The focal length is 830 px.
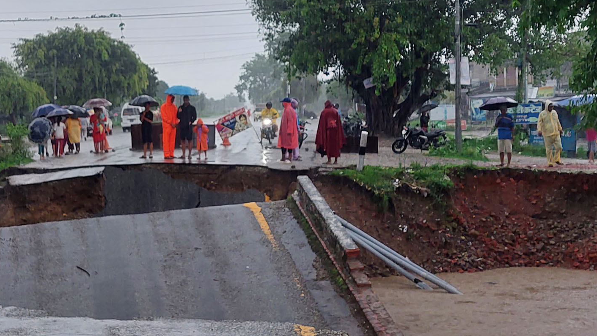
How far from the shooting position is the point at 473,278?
1659 centimetres

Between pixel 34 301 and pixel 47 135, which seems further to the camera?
pixel 47 135

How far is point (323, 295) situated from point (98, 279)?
288 cm

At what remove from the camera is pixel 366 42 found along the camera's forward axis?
30.5 metres

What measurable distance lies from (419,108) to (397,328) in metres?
31.6

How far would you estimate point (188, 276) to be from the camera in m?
10.3

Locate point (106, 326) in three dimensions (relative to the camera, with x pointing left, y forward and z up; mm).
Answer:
(1921, 8155, -1584)

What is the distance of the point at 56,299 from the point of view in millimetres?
9754

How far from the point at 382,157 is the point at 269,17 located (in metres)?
10.2

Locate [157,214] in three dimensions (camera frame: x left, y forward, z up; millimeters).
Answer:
(2152, 12406, -706)

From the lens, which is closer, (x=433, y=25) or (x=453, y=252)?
(x=453, y=252)

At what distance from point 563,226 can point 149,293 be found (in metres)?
11.9

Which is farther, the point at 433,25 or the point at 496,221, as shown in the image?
the point at 433,25

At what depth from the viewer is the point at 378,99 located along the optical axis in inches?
1358

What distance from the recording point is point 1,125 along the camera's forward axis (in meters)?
55.1

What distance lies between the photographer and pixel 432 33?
3181 centimetres

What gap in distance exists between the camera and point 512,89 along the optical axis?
67.4 metres

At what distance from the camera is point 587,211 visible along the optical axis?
19.2 meters

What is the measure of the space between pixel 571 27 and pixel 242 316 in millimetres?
6627

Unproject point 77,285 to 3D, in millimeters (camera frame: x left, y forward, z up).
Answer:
(2757, 10110, -1475)

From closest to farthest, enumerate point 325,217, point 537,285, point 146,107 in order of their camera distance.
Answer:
point 325,217
point 537,285
point 146,107

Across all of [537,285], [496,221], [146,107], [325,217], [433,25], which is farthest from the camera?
[433,25]

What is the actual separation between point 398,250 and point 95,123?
14.2 meters
